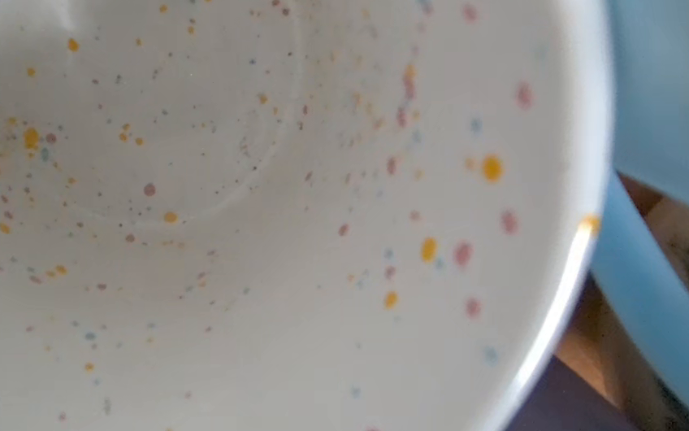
(1) Which has the lower depth value, the spot at pixel 78,48 or the spot at pixel 676,424?
Solution: The spot at pixel 78,48 sits closer.
(2) What depth does the camera see the spot at pixel 42,66 at?
Solution: Estimated at 0.099 m.
(3) What's the camera's distance to the spot at pixel 86,45?
Solution: 0.103 m or so.
(4) How far is the spot at pixel 676,424 away from the spot at pixel 206,13?
Solution: Just about 0.127 m.
(5) What is the distance between the camera and the spot at pixel 206,13?
Solution: The spot at pixel 206,13 sits about 0.109 m away.
